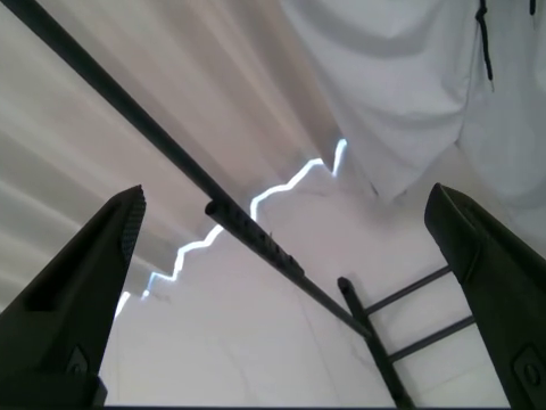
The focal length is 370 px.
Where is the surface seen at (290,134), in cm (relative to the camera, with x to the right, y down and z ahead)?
(6.3, -25.5, 135.7)

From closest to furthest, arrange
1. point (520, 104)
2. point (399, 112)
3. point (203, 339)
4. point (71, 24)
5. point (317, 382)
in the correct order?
point (520, 104), point (399, 112), point (71, 24), point (317, 382), point (203, 339)

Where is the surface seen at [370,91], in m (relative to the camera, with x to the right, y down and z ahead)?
(0.139, -0.163, 0.538)

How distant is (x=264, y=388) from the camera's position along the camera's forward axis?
1124mm

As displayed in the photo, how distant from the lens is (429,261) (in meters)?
1.097

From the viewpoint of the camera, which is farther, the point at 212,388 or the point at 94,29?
the point at 212,388

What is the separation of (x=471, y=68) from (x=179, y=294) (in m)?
1.330

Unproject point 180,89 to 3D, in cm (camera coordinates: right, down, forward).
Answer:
(-28.3, -35.2, 111.4)

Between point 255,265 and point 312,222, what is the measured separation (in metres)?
0.270

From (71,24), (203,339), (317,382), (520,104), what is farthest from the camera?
(203,339)

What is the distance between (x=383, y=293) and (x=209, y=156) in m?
0.737

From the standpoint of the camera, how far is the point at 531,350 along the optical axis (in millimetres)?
76

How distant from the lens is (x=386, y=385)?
95.6 centimetres

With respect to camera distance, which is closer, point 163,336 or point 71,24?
point 71,24

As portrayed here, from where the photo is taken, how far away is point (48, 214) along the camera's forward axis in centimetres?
119.6

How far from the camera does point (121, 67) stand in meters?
1.014

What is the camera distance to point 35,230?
4.020ft

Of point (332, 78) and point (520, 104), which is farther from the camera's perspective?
point (332, 78)

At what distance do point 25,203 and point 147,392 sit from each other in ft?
2.567

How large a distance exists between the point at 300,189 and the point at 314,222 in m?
0.183

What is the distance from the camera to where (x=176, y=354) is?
134.0 centimetres

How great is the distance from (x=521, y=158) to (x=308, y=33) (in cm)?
35.4

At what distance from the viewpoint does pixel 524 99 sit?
45.9 cm
